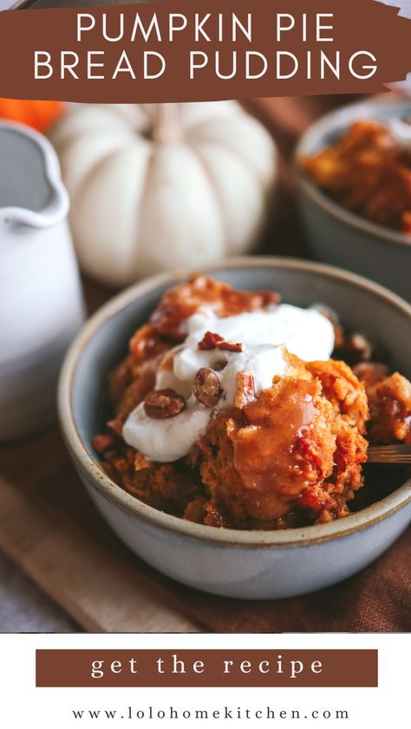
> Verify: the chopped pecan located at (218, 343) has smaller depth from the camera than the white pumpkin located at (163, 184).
Yes.
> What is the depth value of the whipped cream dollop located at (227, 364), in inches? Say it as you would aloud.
Sixteen inches.
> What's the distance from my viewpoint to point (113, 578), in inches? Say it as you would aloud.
Seventeen inches.
